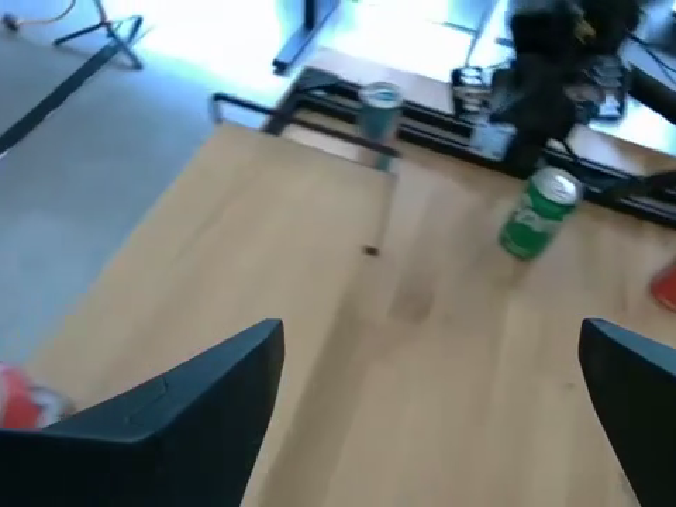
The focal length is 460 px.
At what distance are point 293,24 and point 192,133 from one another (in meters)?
0.897

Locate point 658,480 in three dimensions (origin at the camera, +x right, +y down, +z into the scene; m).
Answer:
(0.056, 0.040, 0.073)

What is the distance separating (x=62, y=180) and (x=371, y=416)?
164.7 cm

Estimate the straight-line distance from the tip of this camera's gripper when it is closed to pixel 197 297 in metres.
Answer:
0.315

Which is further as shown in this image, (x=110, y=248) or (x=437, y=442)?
(x=110, y=248)

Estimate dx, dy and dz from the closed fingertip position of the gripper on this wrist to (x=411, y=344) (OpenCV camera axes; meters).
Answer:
(0.067, 0.087, 0.424)

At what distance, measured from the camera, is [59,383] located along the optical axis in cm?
34.8

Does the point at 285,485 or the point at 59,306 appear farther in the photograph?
the point at 59,306

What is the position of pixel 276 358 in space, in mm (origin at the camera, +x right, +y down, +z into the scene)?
(-13, 24, 104)

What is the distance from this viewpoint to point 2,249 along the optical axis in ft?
5.060

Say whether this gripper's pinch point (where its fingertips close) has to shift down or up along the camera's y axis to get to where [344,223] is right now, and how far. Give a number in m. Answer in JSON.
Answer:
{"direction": "up", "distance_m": 0.049}

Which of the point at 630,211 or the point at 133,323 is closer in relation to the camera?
the point at 133,323

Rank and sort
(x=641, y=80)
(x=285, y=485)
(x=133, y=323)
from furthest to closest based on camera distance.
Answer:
(x=641, y=80) > (x=285, y=485) > (x=133, y=323)

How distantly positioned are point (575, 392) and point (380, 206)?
320 mm

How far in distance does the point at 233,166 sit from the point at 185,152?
4.819 ft

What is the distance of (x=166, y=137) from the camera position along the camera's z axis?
1867 mm

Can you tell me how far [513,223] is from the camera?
22.41 inches

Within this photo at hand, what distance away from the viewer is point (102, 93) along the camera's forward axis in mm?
1981

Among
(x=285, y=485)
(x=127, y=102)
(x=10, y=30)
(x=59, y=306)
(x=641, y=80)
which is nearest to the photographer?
(x=285, y=485)

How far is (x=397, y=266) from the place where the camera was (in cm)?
58.9

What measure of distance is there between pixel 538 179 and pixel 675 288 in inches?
9.39

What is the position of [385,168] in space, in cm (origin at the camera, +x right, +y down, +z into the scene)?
(6.8, -12.1, 64.5)

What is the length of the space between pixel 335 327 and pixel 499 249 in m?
0.253

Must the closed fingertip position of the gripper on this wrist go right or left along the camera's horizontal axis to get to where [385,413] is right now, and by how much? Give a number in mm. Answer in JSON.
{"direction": "right", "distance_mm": 30}

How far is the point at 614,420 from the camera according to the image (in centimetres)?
8.5

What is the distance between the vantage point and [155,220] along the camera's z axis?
430 millimetres

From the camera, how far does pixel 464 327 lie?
1.791 feet
